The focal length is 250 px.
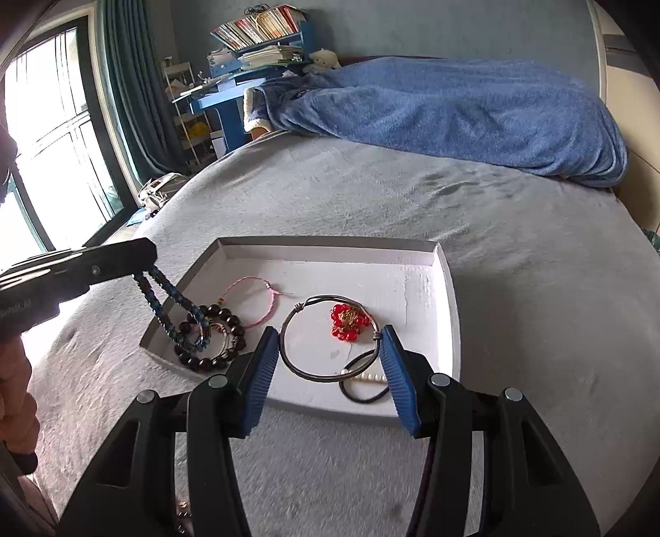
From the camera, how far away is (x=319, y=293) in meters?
0.28

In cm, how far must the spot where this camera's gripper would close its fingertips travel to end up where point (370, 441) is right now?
10.2

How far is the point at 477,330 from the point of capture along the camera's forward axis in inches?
8.50

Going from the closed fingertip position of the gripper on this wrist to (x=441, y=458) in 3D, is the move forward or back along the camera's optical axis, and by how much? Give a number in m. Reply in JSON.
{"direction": "back", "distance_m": 0.085}

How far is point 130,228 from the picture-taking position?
4.601ft

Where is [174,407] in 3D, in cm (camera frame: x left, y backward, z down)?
(5.2, -6.7, 4.7)

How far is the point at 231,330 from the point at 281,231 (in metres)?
0.19

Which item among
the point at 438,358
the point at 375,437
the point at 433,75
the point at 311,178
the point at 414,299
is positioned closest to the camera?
the point at 375,437

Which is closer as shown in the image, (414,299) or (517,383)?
(517,383)

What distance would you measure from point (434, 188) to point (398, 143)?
347mm

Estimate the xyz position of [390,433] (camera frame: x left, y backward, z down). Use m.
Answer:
(-0.049, -0.162, 0.124)

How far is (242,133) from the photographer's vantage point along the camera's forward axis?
66.15 inches

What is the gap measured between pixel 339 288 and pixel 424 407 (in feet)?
0.70

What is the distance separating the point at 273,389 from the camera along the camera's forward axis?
0.663 feet

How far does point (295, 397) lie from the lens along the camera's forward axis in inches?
7.64

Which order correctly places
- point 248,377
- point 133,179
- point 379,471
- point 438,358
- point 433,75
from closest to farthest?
point 248,377, point 379,471, point 438,358, point 433,75, point 133,179

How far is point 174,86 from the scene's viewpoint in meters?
1.34

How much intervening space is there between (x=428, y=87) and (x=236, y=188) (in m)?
0.74

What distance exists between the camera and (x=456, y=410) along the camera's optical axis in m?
0.06

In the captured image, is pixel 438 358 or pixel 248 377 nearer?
pixel 248 377

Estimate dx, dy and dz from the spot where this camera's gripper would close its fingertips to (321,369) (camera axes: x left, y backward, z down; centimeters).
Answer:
(0.6, -8.3, 5.0)

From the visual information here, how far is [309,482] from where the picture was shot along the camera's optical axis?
139 millimetres

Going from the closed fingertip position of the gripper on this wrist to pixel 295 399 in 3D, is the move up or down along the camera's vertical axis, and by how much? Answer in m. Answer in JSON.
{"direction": "down", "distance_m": 0.071}

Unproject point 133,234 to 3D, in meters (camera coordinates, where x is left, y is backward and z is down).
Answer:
(1.269, -1.302, -0.241)

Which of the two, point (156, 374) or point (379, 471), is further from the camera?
point (156, 374)

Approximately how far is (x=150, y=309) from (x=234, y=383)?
0.30 m

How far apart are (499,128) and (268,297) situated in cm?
77.1
